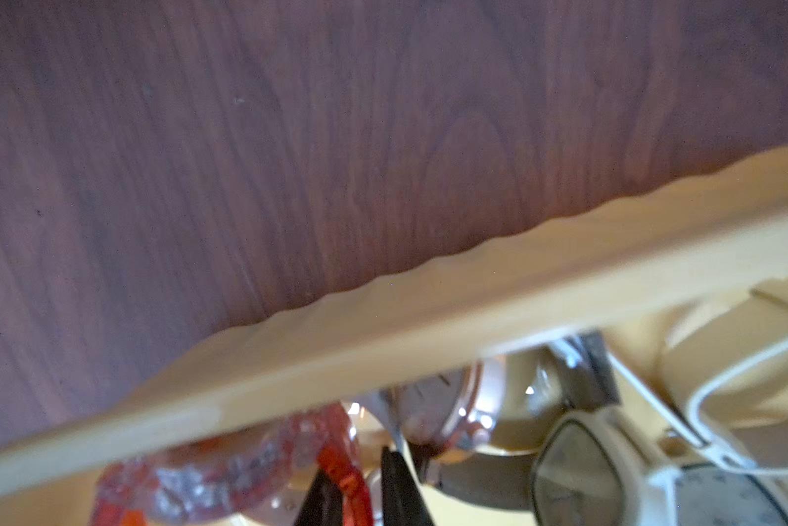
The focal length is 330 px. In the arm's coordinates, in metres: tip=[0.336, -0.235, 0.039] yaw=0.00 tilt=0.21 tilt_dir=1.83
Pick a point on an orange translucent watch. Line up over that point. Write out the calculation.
Orange translucent watch: at (348, 493)
Going straight down, the gripper lands at: (366, 458)
Gap right in the image ≈ -0.004 m
Gap up in the image ≈ 0.002 m
Image right, in the arm's axes = (cos(yaw), sin(yaw)) = (cos(0.00), sin(0.00)) = (1.000, 0.000)
Image up, in the arm's axes = (-sin(yaw), cos(yaw)) = (0.000, 1.000)
Move = gap right · image right + gap up · image up = -0.004 · (1.000, 0.000) + 0.002 · (0.000, 1.000) = (-0.004, 0.002) m
New position = tip + move = (0.336, -0.235) + (-0.004, 0.002) = (0.332, -0.233) m
Distance to move = √((-0.004)² + 0.002²) = 0.004 m
Lined up already (within 0.02 m)? 0.004 < 0.02, so yes
